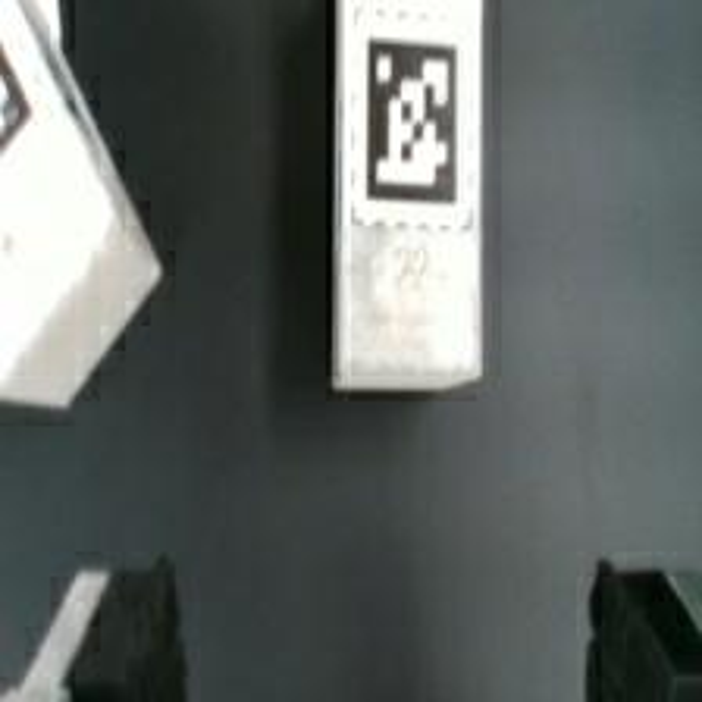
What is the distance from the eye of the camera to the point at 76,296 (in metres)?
0.099

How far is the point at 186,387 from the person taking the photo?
4.98 inches

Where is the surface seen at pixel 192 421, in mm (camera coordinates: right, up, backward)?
(-42, -11, -126)

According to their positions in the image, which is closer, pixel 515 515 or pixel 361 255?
pixel 361 255

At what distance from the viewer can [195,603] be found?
12.3 centimetres

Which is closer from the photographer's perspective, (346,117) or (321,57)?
(346,117)

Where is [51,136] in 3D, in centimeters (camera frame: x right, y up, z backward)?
(-5.9, 2.3, -9.7)

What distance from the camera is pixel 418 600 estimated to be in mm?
128

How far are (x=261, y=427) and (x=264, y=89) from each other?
0.167ft

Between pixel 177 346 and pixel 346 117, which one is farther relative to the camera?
pixel 177 346

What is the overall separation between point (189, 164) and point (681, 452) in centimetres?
14.1

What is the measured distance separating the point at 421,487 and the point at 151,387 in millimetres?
71

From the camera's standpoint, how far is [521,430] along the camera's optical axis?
0.134 m

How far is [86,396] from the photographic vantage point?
12.4 centimetres

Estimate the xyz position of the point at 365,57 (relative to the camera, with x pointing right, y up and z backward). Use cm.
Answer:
(0.2, 3.4, -10.5)

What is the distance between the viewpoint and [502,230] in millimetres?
137

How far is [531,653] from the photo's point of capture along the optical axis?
0.428 ft

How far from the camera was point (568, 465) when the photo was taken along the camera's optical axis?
0.135 m

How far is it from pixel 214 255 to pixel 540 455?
92mm

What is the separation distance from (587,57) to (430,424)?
0.075 metres

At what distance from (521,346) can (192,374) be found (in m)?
0.088
